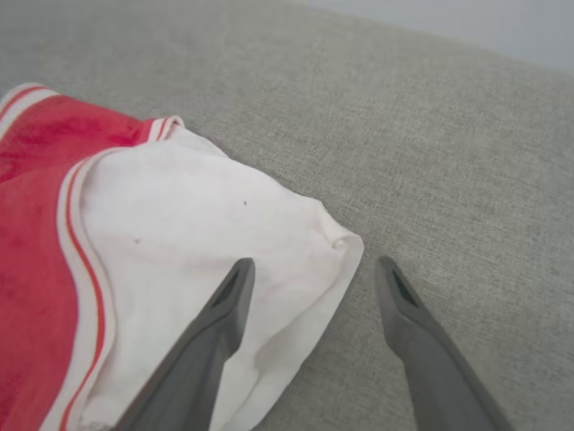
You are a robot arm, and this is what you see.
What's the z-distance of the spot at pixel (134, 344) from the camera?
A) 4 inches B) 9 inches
A
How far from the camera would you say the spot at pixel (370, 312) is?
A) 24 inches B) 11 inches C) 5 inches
C
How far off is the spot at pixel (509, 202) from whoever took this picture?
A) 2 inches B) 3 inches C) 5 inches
C
